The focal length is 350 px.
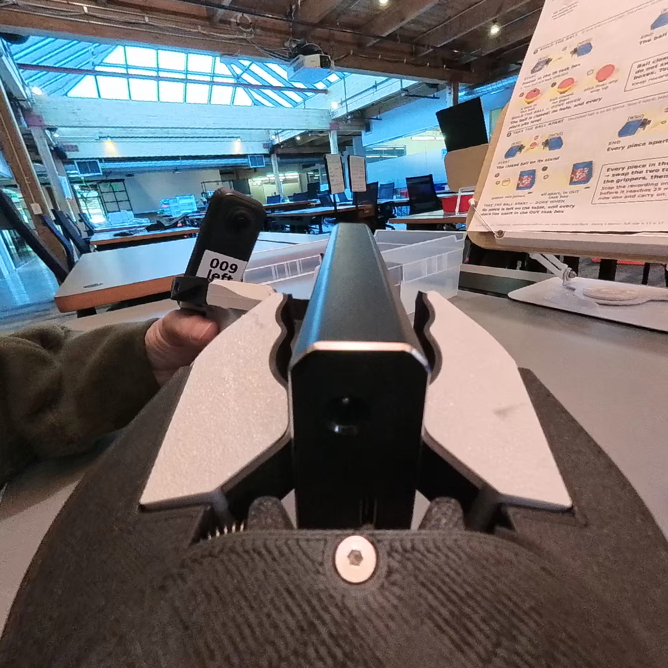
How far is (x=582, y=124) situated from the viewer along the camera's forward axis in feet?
1.26

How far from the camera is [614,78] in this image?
1.198 feet

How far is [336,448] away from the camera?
0.07m

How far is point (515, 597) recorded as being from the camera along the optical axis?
0.05 meters

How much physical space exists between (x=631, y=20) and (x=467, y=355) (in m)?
0.56

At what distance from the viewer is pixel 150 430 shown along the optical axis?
7.7cm

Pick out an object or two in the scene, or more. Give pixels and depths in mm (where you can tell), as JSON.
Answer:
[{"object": "clear plastic bin", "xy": [425, 258]}, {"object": "stand", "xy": [622, 306], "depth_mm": 418}, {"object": "black USB hub", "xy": [356, 307], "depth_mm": 78}]

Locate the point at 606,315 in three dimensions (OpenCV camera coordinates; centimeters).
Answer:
(33.3, -2.2, 39.8)

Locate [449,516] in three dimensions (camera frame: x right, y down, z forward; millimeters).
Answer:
(20, 31, 59)

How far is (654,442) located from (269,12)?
21.084 feet

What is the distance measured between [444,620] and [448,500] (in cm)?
1.8

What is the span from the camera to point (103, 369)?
304mm

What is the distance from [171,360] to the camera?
0.30 meters

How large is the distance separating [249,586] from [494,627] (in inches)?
1.27

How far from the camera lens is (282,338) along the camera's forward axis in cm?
10.3
